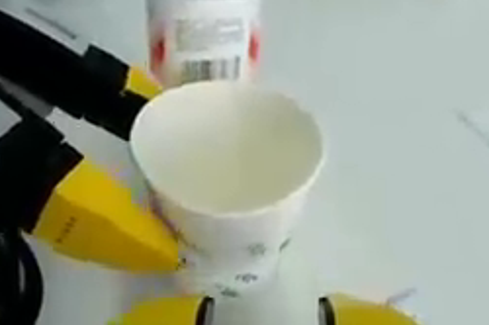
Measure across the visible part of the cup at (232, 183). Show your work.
Physical size ≈ 5.9 cm
Edge pixels: (156, 210), (324, 151)
Size in the image = √((324 - 156)² + (210 - 151)²) = 178 px
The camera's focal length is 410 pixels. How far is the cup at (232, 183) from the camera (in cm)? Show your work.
Depth = focal length · physical size / size in the image = 410 · 5.9 / 178 = 13.6 cm
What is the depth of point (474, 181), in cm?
25.5
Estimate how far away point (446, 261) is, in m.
0.200
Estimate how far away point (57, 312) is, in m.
0.156
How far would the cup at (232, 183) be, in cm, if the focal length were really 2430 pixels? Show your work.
Depth = focal length · physical size / size in the image = 2430 · 5.9 / 178 = 80.5 cm
